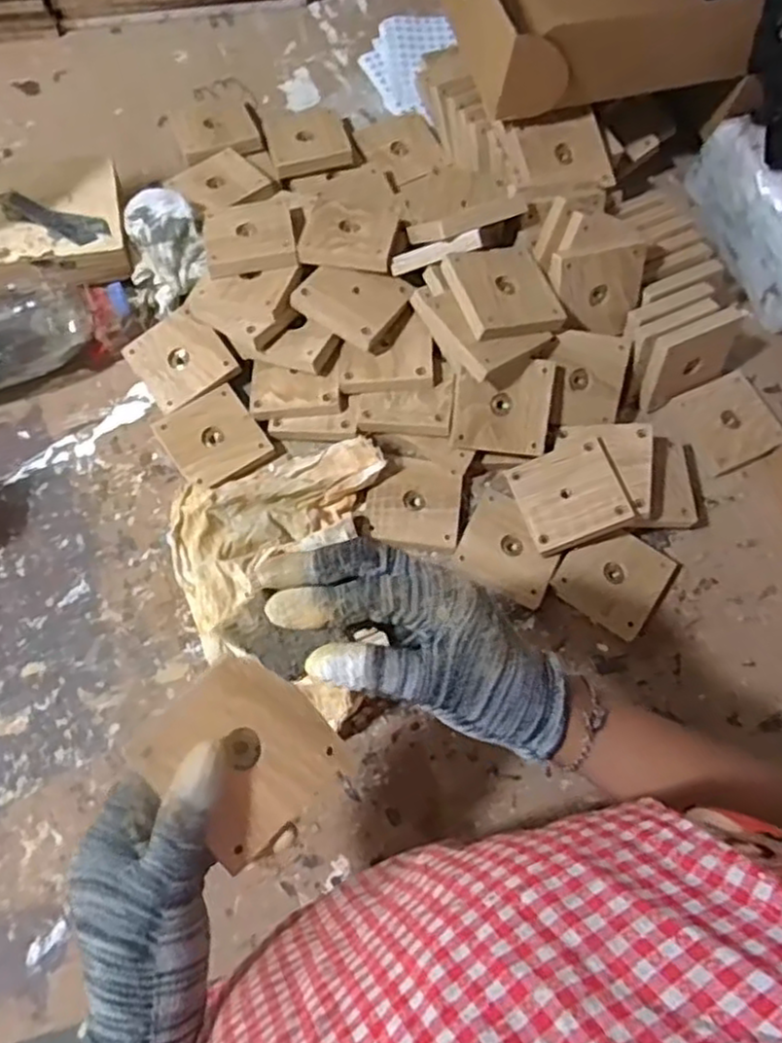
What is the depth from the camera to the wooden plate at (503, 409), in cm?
62.4
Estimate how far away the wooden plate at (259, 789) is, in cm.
35.3
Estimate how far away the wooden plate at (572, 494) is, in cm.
61.5
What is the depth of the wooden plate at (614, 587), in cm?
62.6
